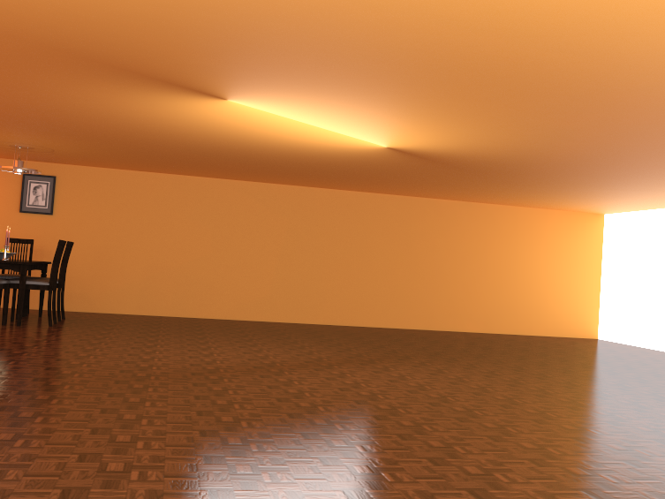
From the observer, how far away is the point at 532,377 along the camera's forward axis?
5797mm

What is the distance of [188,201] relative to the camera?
957 cm

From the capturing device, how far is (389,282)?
10051 mm

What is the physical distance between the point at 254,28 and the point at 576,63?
1.46 metres

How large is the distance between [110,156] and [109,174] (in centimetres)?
119

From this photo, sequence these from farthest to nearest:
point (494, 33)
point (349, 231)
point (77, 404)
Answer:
point (349, 231)
point (77, 404)
point (494, 33)

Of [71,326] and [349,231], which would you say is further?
[349,231]

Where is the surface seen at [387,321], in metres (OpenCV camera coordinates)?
(0.70, 0.92, 10.04)

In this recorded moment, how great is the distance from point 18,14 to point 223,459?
213cm

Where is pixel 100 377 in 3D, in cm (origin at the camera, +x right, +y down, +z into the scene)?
(-131, 72, 449)

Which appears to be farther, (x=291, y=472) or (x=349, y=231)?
(x=349, y=231)

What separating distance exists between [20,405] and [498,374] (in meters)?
3.52

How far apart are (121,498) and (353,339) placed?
579cm

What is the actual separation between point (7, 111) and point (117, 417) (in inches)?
136

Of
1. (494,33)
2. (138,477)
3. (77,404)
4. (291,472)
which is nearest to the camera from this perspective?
(138,477)

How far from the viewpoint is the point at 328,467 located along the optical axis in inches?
110

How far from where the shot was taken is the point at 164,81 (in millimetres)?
4548

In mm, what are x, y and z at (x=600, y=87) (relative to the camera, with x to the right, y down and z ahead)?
(1366, -822, 3922)

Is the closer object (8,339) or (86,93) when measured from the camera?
(86,93)

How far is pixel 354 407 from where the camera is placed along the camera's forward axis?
4.03 metres

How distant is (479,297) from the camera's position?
33.8 feet

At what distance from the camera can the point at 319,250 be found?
9882 mm

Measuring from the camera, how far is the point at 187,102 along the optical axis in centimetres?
509
